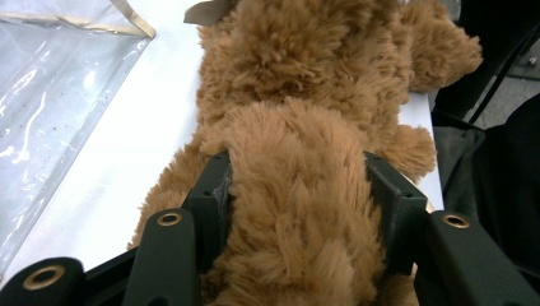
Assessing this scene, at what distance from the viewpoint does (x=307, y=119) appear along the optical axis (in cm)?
9.6

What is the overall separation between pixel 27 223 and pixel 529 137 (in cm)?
45.4

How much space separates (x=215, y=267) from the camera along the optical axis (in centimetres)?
7.7

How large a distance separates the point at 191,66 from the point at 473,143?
35.2 cm

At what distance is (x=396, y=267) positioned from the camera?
7.7cm

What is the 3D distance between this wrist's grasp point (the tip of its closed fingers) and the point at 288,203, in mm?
35

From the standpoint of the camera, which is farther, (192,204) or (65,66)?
(65,66)

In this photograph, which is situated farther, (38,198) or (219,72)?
(38,198)

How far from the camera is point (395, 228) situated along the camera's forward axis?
2.93 inches

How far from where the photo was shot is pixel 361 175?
87 millimetres

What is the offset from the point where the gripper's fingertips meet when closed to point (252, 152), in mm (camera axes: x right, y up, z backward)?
(-15, 8, 23)

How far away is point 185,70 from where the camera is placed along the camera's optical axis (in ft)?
0.863

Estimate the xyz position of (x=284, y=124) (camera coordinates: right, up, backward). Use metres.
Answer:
(0.005, 0.010, -0.096)

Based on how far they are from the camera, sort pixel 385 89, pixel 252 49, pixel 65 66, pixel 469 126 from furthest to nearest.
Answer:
1. pixel 469 126
2. pixel 65 66
3. pixel 385 89
4. pixel 252 49

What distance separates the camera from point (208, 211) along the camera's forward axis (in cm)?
7.5

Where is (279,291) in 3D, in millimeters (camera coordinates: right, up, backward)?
(2, -35, -69)

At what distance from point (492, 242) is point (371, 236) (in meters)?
0.027

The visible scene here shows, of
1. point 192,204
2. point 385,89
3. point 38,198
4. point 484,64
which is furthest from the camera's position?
point 484,64

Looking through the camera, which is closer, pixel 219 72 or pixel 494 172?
pixel 219 72

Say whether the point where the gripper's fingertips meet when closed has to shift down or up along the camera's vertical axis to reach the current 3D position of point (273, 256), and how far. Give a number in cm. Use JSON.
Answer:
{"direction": "down", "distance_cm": 2.0}

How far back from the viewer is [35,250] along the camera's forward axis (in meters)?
0.187

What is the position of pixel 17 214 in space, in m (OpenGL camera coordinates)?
(-0.183, -0.045, -0.199)

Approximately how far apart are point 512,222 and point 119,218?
325 millimetres

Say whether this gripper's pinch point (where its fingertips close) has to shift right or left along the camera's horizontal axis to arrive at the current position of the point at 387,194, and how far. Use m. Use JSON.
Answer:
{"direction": "right", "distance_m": 0.024}

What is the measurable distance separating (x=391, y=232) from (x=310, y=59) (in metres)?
0.078

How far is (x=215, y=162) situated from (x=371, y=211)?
0.170 ft

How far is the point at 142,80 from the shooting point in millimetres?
257
